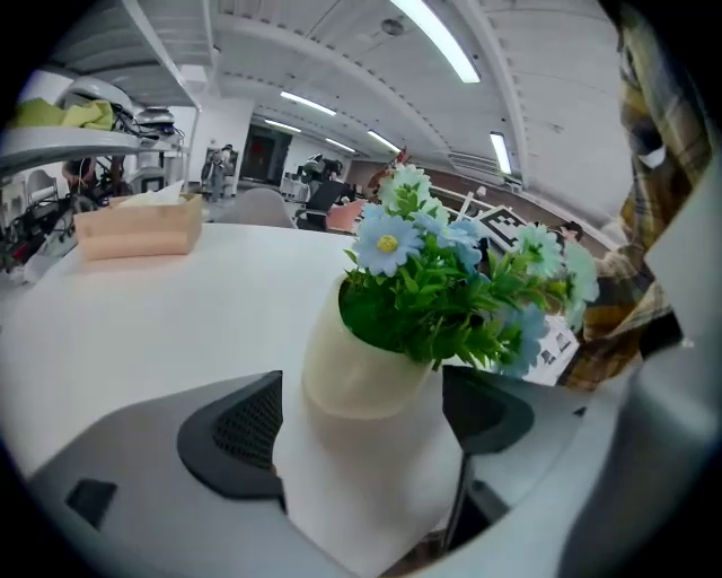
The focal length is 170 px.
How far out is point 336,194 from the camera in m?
1.65

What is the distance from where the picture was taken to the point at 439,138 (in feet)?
9.54

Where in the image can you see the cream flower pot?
(362,371)

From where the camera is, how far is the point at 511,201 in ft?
9.83

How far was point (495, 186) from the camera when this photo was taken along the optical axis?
125.93 inches

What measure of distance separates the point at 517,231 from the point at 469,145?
14.419 feet

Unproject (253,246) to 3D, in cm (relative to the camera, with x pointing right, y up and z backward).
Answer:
(-22.7, 8.3, -30.7)

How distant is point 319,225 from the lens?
5.818 feet

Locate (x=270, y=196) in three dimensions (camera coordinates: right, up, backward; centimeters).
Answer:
(-57.6, 55.3, -89.4)

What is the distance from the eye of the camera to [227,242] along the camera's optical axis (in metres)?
0.28

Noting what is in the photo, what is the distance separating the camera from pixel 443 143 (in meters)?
3.06

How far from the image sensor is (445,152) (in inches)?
128.04
